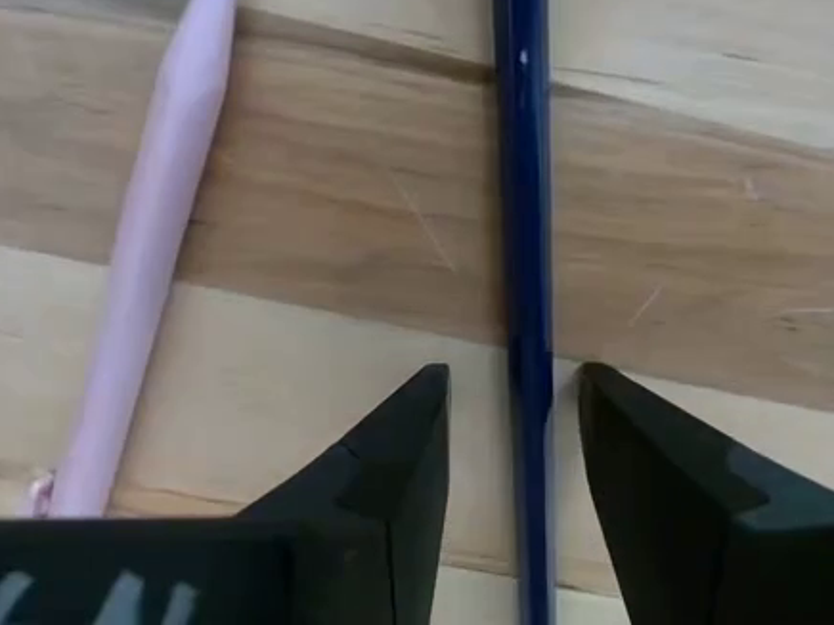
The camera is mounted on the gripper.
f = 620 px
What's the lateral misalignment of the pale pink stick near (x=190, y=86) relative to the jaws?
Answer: The left/right gap between the gripper fingers and the pale pink stick near (x=190, y=86) measures 5.0 centimeters to the left.
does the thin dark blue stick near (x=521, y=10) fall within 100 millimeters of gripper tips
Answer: Yes
